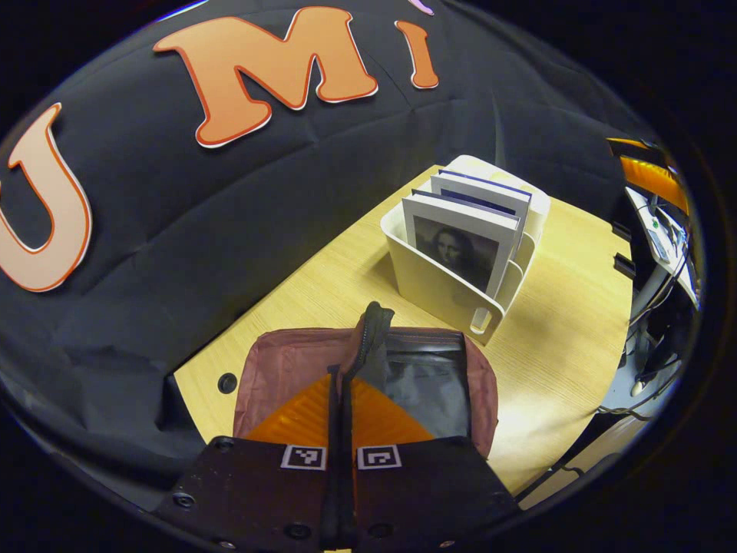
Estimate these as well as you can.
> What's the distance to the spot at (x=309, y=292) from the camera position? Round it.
It's roughly 56 centimetres from the lens.
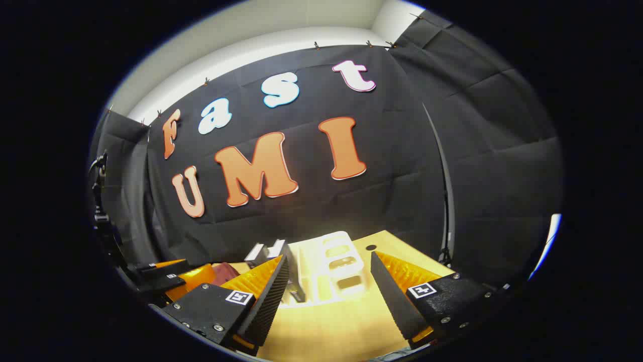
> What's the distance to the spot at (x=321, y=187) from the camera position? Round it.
It's roughly 69 centimetres from the lens.
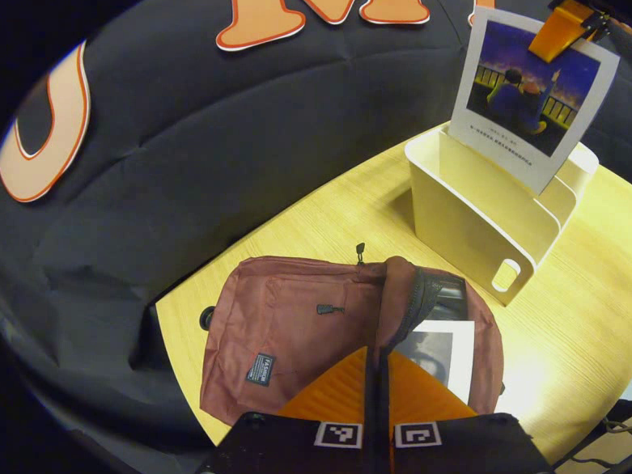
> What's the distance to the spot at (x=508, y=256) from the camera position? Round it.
It's roughly 24 centimetres from the lens.
